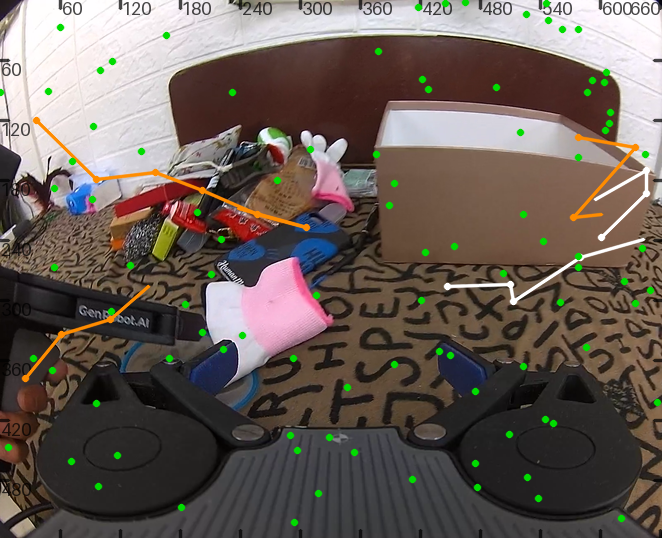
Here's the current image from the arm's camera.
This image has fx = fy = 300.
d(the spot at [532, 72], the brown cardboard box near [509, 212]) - 33.5 centimetres
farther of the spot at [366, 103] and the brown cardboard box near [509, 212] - the spot at [366, 103]
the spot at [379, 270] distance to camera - 29.9 centimetres
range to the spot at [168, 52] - 43.7 centimetres
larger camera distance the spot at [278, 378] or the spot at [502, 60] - the spot at [502, 60]
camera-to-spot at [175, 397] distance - 6.6 centimetres
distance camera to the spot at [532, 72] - 35.8 centimetres
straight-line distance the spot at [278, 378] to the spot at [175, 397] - 14.6 centimetres
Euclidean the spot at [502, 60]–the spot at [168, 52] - 62.1 centimetres
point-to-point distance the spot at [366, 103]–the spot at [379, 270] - 31.1 centimetres
